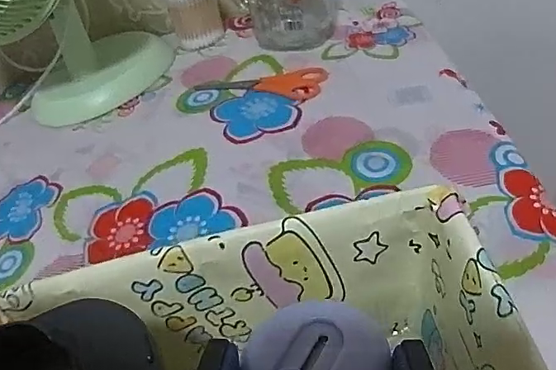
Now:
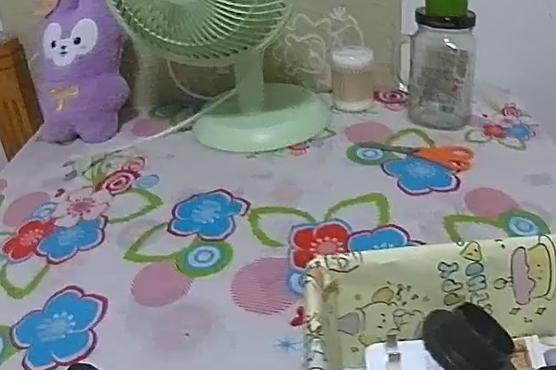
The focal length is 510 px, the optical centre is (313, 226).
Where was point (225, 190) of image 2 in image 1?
[43, 176]
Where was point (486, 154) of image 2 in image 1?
[344, 72]
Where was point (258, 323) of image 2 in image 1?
hidden
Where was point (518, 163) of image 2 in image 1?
[385, 78]
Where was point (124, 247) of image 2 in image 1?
out of view
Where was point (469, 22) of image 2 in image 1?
out of view
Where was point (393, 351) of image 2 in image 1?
out of view
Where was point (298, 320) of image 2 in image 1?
hidden
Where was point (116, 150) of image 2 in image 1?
out of view
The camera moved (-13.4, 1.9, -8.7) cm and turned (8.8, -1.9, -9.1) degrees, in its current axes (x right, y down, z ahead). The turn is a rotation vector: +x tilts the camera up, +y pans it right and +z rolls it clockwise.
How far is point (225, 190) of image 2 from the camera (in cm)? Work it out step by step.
Same point in image 1: (43, 176)
Lens distortion: too large to triangulate
Depth by eye: about 51.2 cm
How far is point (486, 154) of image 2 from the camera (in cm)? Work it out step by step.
Same point in image 1: (344, 72)
Lens distortion: too large to triangulate
Depth by eye: about 54.2 cm
